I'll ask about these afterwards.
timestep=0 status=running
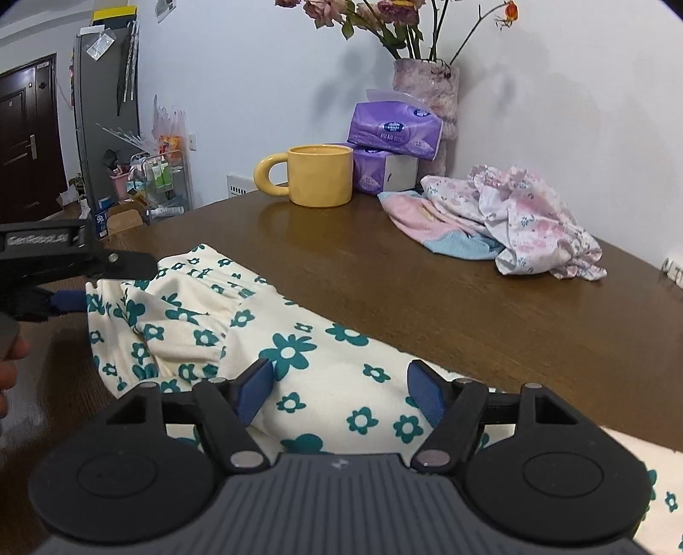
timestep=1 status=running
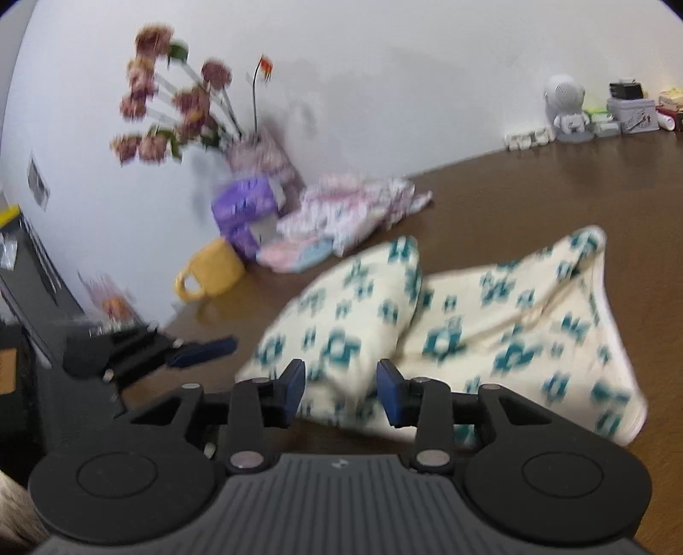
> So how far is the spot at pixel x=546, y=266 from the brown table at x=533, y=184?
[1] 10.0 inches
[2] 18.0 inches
1
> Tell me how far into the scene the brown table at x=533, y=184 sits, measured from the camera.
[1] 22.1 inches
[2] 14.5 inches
2
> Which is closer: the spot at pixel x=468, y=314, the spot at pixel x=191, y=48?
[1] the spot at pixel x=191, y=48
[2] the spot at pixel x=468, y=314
2
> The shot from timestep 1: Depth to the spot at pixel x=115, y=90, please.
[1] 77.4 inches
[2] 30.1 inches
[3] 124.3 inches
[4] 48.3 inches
2
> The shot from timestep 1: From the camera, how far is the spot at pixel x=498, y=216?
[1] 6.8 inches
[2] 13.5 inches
2
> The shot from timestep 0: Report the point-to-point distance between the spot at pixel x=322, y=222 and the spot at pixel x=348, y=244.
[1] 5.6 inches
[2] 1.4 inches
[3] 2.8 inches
3
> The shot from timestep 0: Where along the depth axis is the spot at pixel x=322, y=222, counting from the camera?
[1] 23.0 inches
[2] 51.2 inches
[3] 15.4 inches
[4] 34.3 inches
3
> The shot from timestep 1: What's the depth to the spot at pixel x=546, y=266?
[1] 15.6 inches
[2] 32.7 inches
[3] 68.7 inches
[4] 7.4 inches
4
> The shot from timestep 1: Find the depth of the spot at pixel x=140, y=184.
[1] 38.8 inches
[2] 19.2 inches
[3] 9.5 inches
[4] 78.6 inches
1
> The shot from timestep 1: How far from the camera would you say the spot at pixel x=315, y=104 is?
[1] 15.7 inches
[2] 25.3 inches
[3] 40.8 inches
2
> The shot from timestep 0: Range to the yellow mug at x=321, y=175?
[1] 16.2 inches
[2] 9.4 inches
1
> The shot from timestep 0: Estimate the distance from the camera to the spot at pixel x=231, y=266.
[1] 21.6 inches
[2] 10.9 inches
2
